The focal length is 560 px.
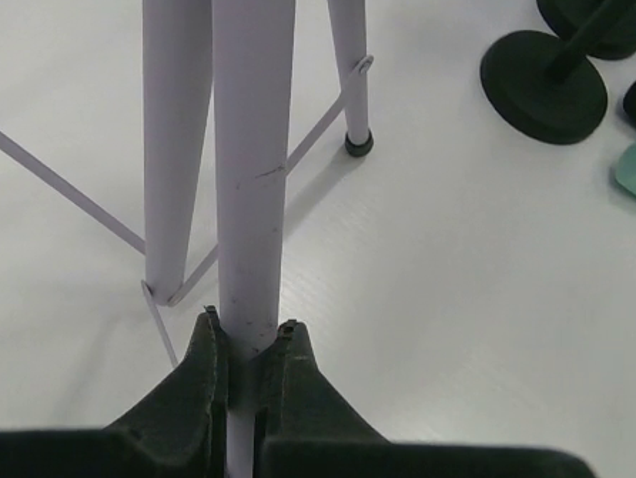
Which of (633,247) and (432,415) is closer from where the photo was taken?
(432,415)

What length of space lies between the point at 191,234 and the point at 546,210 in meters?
0.263

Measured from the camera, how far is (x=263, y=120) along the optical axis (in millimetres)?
95

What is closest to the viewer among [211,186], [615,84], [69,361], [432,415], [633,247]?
[69,361]

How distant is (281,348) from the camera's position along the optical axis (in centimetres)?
11.8

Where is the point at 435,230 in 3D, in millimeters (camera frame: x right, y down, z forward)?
(80, -6, 389)

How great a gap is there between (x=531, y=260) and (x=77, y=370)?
11.99 inches

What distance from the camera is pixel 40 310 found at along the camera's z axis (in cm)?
29.2

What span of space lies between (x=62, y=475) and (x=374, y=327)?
0.319 meters

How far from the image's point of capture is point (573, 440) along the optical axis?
347 millimetres

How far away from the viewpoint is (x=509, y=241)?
403 mm

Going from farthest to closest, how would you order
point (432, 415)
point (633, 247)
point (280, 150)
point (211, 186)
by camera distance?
point (633, 247) > point (211, 186) > point (432, 415) > point (280, 150)

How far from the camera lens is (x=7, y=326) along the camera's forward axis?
11.18 inches

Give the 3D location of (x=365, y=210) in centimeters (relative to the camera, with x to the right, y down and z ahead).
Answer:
(3.2, -1.9, 38.0)

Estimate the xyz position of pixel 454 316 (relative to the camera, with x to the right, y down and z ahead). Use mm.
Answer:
(87, 50, 363)

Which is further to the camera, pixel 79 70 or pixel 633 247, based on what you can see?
pixel 633 247

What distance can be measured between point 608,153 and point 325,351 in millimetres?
306

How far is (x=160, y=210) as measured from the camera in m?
0.217

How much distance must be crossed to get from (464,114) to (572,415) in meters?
0.232

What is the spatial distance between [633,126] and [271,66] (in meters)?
0.496

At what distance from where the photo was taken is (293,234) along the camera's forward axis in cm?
35.7

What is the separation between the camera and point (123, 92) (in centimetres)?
36.9

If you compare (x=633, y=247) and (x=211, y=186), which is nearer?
(x=211, y=186)
